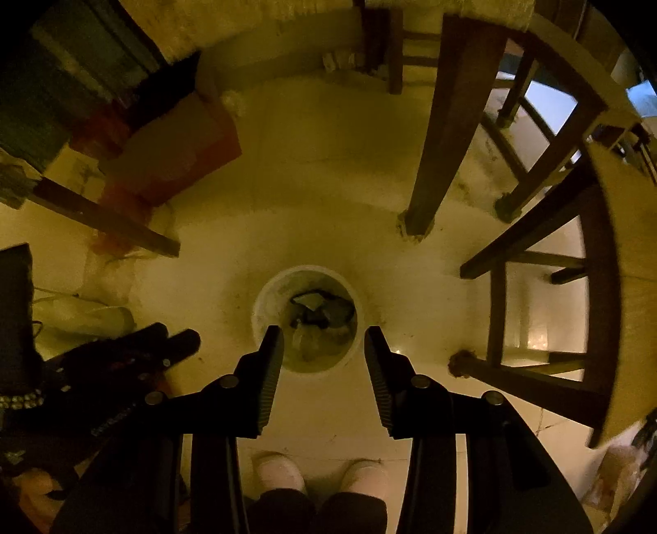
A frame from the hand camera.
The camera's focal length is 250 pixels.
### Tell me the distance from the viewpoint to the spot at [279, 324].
Looks like 455 mm.

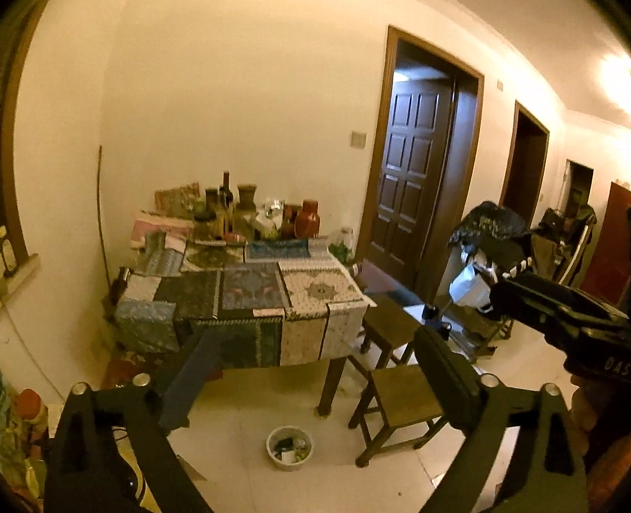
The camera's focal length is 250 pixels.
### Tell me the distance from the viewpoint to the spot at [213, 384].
Looks like 1086 mm.

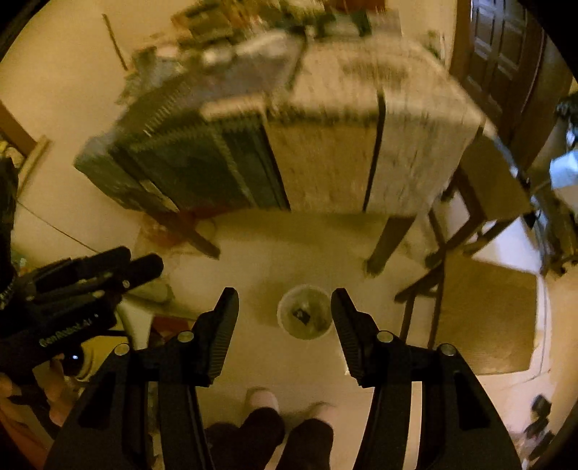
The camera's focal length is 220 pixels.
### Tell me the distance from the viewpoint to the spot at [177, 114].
Looks like 256 mm.

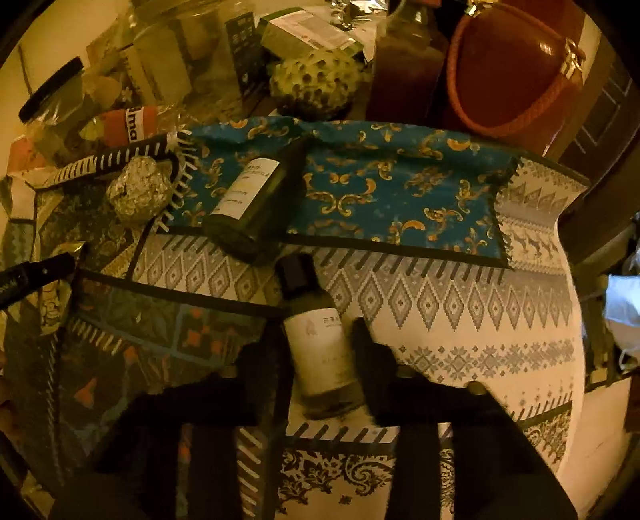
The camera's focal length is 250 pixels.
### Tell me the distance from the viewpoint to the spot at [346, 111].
Looks like 183 mm.

